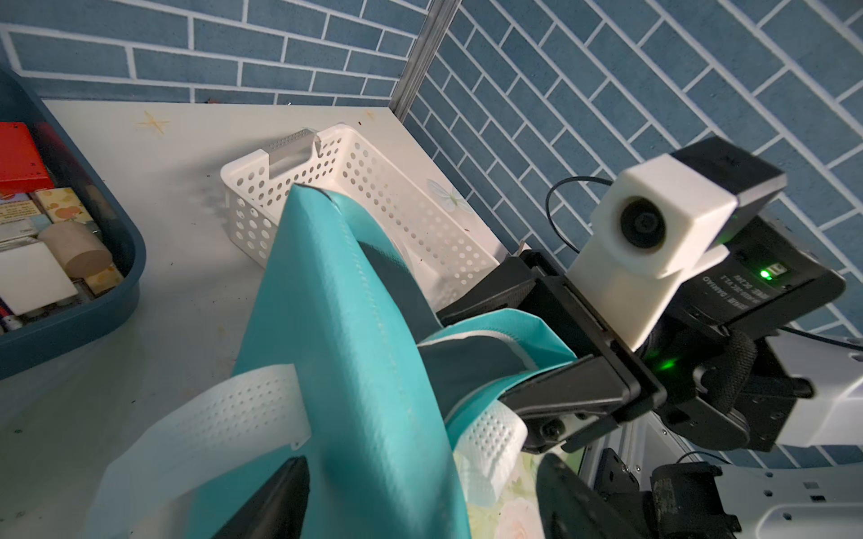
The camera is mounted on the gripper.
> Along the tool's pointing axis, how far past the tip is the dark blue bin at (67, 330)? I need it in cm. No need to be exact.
11 cm
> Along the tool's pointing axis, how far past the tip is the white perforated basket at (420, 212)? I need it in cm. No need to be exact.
39 cm
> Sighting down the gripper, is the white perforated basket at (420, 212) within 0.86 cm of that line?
no
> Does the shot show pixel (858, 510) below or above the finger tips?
below
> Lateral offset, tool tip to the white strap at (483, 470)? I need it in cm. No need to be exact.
right 2 cm
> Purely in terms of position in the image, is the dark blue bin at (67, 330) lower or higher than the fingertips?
higher
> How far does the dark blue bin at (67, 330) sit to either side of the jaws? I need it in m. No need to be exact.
left 0.24 m
